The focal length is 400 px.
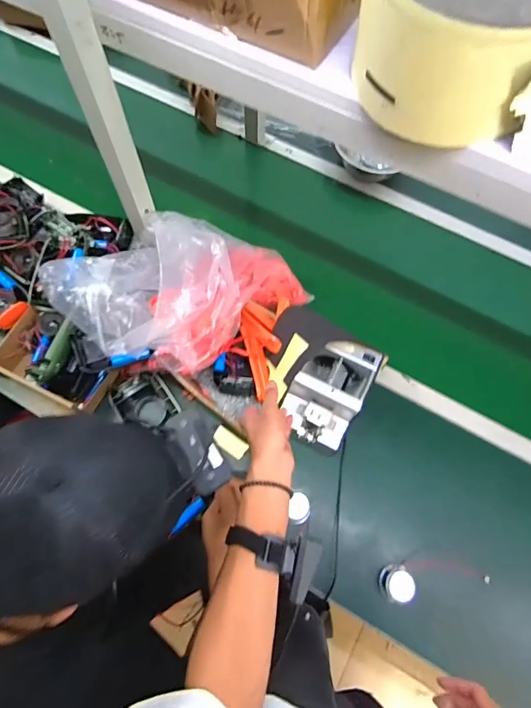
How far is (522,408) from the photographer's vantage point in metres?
1.226

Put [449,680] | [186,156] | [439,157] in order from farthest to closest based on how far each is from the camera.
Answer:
[186,156] → [449,680] → [439,157]

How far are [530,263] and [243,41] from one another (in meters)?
0.839

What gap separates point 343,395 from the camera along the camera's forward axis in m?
0.663

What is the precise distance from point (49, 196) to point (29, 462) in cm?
78.2

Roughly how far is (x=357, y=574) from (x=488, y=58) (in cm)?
71.5

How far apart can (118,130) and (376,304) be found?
1.057m

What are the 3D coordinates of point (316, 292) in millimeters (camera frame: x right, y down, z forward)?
(193, -229, 1510)

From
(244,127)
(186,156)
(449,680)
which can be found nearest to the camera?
(449,680)

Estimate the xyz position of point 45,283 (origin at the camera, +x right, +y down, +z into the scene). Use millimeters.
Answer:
(-381, -122, 698)

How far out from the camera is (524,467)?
2.563ft

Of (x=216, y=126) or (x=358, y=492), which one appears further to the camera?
(x=216, y=126)

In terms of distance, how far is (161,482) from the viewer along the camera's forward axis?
0.418 meters

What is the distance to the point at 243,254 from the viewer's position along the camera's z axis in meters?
0.801

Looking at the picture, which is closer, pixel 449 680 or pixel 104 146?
pixel 449 680

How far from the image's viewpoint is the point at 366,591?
26.87 inches

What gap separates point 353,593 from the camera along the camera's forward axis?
675 millimetres

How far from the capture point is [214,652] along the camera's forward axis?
38.6 centimetres

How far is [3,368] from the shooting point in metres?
0.748

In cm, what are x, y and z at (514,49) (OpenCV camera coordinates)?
(19.2, -23.6, 31.2)

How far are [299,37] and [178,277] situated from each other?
396 mm

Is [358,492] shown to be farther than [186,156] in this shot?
No

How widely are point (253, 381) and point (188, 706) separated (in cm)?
47.9
